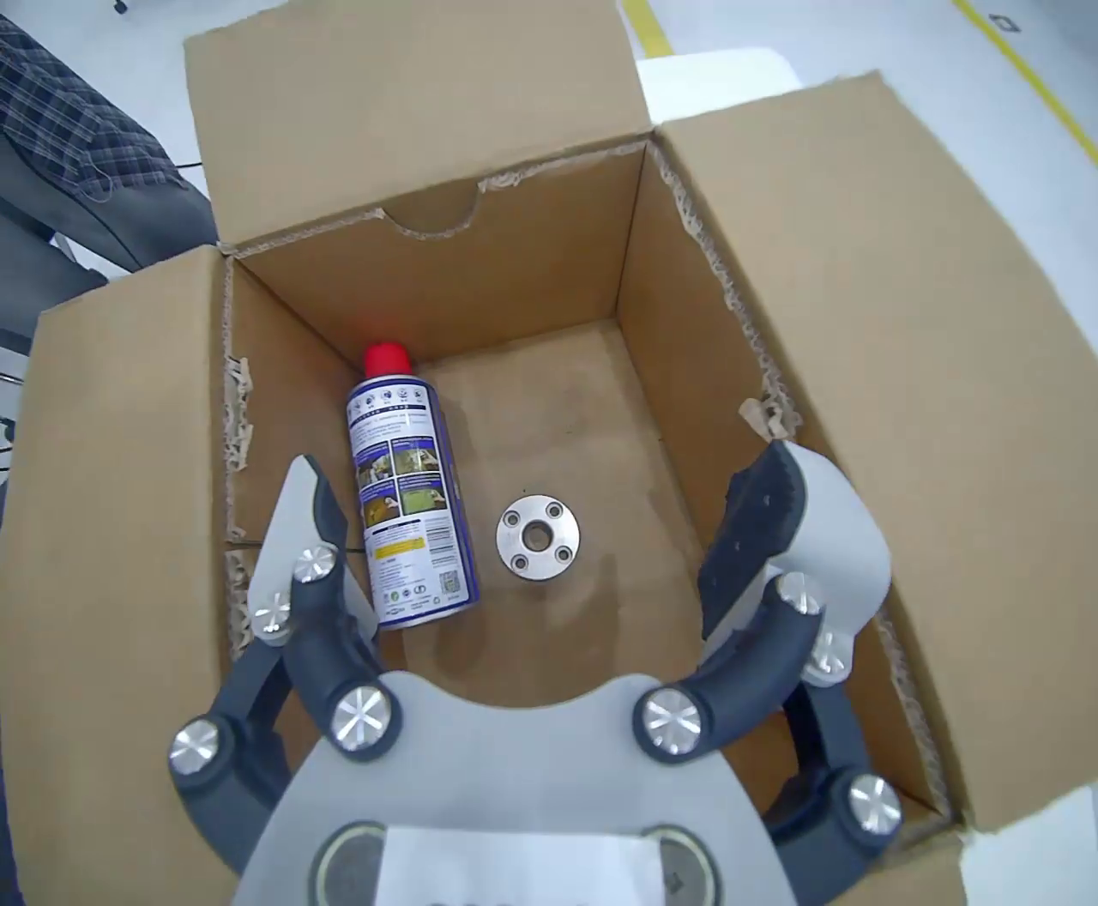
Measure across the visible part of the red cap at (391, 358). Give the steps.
Real size ≈ 3.1 cm
Opposite edges: (364, 361), (408, 357)
Apparent size = √((408 - 364)² + (361 - 357)²) = 44 px
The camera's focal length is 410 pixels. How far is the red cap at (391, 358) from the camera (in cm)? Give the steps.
Depth = focal length × real size / apparent size = 410 × 3.1 / 44 = 28.9 cm
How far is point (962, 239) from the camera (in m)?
0.153
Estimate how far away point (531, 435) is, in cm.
31.4
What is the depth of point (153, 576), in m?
0.152
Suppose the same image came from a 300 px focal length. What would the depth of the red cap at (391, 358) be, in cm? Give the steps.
Depth = focal length × real size / apparent size = 300 × 3.1 / 44 = 21.1 cm
